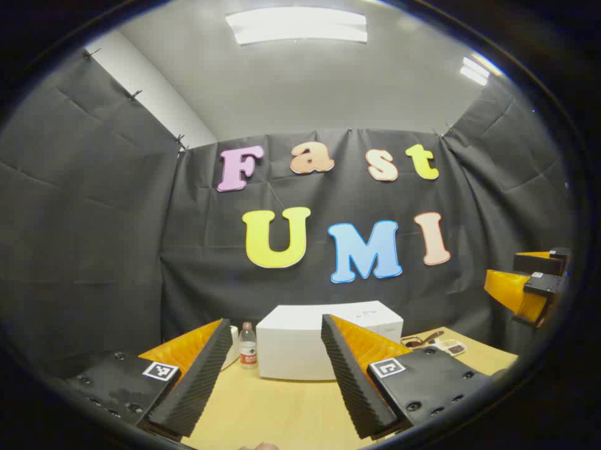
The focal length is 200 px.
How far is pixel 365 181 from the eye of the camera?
3.591ft

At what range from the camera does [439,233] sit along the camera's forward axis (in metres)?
0.940

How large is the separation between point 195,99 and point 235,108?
629 mm

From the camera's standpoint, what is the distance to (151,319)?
709mm

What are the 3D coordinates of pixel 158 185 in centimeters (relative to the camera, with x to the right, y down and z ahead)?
(-85.9, -28.5, 97.4)

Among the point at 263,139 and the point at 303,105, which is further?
the point at 303,105

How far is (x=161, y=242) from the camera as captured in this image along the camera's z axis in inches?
36.80

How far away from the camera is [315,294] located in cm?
88.9

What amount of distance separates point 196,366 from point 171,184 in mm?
1361

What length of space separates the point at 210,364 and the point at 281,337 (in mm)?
510

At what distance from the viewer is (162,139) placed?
3.357 ft

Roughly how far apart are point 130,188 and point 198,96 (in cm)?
220.3

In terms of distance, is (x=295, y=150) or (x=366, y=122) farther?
(x=366, y=122)

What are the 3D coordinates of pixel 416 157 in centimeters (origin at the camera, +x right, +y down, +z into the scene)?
(81.9, -52.0, 114.6)

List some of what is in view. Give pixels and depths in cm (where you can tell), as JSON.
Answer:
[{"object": "boxy white microwave oven", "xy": [312, 344], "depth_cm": 48.7}, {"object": "small clear water bottle", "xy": [248, 353]}, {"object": "pale wooden desk", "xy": [274, 405]}]

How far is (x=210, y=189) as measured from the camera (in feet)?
3.693

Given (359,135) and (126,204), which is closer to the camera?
(126,204)

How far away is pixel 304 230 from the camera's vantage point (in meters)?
0.994
